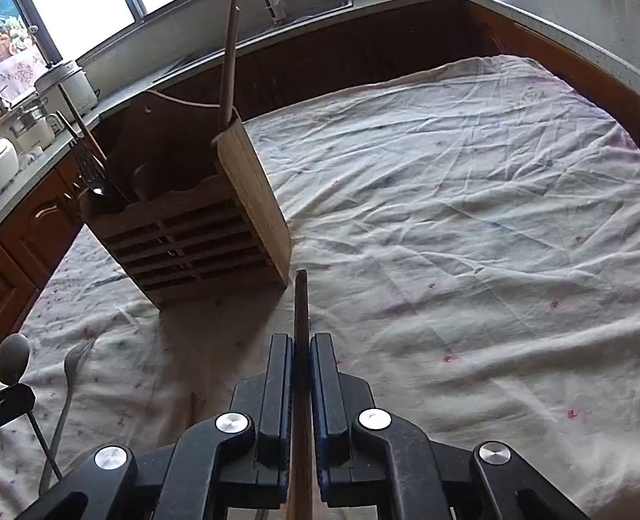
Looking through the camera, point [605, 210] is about 0.264 m away.
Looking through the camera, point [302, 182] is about 0.450 m away.
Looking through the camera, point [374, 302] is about 0.291 m away.
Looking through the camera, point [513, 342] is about 0.227 m away.
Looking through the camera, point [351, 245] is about 0.346 m away.
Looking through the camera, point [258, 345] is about 0.297 m away.
